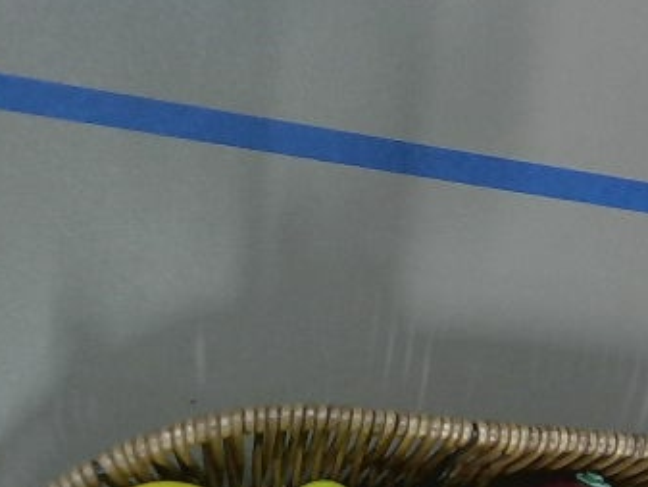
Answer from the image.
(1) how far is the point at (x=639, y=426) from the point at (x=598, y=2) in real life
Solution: Approximately 14.5 cm.
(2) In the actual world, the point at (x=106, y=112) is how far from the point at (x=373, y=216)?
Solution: roughly 8.8 cm
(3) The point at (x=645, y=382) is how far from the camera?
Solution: Approximately 30.9 cm.
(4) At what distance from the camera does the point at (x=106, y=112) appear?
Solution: Around 26.6 cm.
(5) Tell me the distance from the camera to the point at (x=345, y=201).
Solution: Roughly 28.3 cm from the viewpoint.
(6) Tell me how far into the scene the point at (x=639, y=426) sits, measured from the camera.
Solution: Estimated at 30.9 cm.
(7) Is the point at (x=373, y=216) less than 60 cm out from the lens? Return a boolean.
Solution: True
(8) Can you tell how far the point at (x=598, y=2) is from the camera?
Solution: The depth is 29.7 cm.
